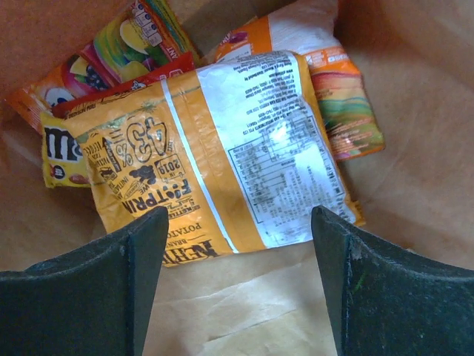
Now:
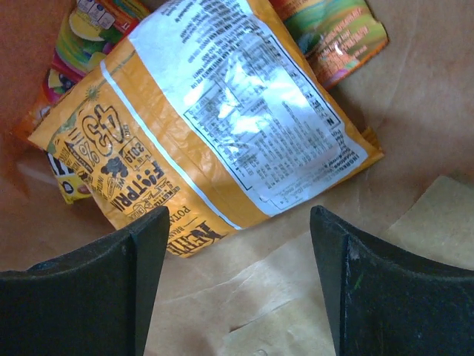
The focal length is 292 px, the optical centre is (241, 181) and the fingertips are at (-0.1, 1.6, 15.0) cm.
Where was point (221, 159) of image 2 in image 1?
[244, 193]
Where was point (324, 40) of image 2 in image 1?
[338, 127]
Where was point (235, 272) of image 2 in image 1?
[217, 289]
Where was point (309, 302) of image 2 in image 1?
[284, 323]
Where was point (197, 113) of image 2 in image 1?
[240, 153]
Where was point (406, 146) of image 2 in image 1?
[383, 222]
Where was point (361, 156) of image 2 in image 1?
[351, 220]
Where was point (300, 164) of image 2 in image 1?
[305, 214]
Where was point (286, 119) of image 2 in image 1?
[307, 179]
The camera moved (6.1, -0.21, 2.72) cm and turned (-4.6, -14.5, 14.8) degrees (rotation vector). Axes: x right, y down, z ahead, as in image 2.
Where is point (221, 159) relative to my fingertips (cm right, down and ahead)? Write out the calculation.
In image 1: (244, 193)
Lens distortion: small
With the camera's turn undone = (244, 193) rotated by (4.6, 14.5, -14.8) degrees = (319, 159)
Disparity in x = 319 − 221 = 98 px
Pixels from centre = 319 − 241 = 78 px
Depth = (focal length × move right − pixels from centre × move ahead) ÷ disparity = (292 × 6.1 − 78 × 2.72) ÷ 98 = (1781.2 − 212.16) ÷ 98 = 1569.04 ÷ 98 = 16.0 cm
Right of the camera = (x − centre x) × depth ÷ focal length = (221 − 241) × 16.0 ÷ 292 = -1.1 cm
Down from the camera = (y − centre y) × depth ÷ focal length = (159 − 181) × 16.0 ÷ 292 = -1.2 cm
Offset = (right, down, depth) − fingertips = (-1.1, -1.2, 16.0) − (-0.1, 1.6, 15.0) = (-1.0, -2.8, 1.0) cm
Between the fingers? no
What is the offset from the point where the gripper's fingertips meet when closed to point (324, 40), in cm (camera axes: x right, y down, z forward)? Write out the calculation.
In image 1: (338, 127)
Lens distortion: small
With the camera's turn undone = (338, 127) rotated by (4.6, 14.5, -14.8) degrees = (408, 57)
Disparity in x = 408 − 324 = 84 px
Pixels from centre = 408 − 241 = 167 px
Depth = (focal length × move right − pixels from centre × move ahead) ÷ disparity = (292 × 6.1 − 167 × 2.72) ÷ 84 = (1781.2 − 454.24) ÷ 84 = 1326.96 ÷ 84 = 15.8 cm
Right of the camera = (x − centre x) × depth ÷ focal length = (324 − 241) × 15.8 ÷ 292 = 4.5 cm
Down from the camera = (y − centre y) × depth ÷ focal length = (40 − 181) × 15.8 ÷ 292 = -7.6 cm
Offset = (right, down, depth) − fingertips = (4.5, -7.6, 15.8) − (-0.1, 1.6, 15.0) = (4.6, -9.2, 0.8) cm
Between the fingers? no
